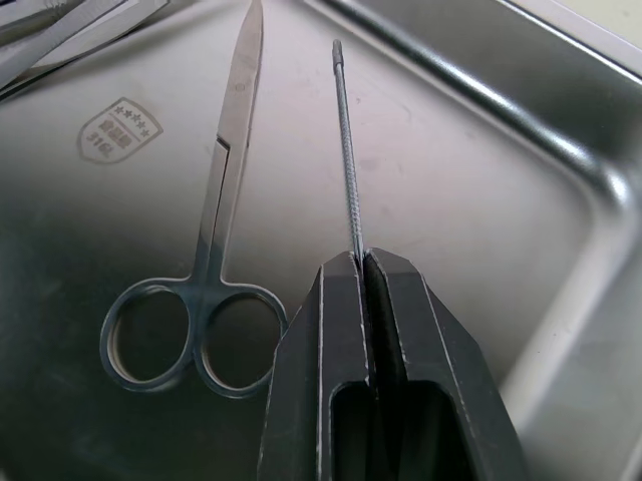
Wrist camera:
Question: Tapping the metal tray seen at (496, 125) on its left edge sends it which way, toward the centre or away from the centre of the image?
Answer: Away from the centre.

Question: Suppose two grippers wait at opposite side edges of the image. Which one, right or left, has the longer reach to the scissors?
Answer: Right.

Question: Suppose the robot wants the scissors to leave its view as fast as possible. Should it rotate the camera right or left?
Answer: Right.

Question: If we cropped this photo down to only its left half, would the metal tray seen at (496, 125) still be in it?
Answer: No.

